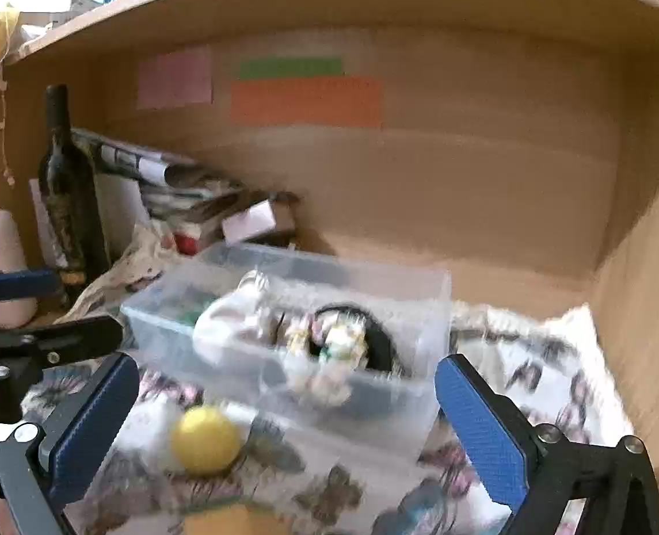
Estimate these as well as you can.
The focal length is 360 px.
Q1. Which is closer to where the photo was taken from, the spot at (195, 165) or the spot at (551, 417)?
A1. the spot at (551, 417)

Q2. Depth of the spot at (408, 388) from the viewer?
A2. ~19.8 cm

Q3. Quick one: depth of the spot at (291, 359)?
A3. ~21.8 cm

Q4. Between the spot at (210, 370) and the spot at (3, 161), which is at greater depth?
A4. the spot at (3, 161)

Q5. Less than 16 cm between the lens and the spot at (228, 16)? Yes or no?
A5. no

